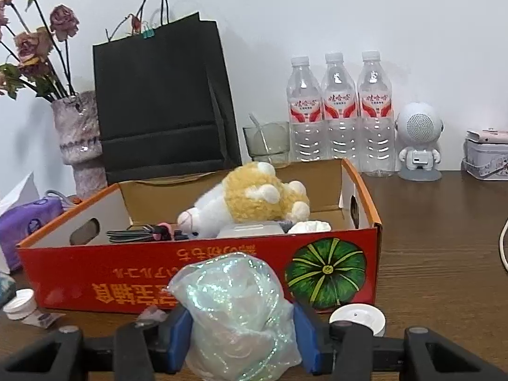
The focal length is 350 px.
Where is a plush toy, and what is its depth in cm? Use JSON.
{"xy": [251, 193], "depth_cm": 32.4}
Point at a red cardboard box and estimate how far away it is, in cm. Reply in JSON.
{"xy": [74, 271], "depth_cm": 28.4}
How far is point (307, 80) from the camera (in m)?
0.576
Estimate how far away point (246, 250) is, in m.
0.246
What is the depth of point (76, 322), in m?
0.289
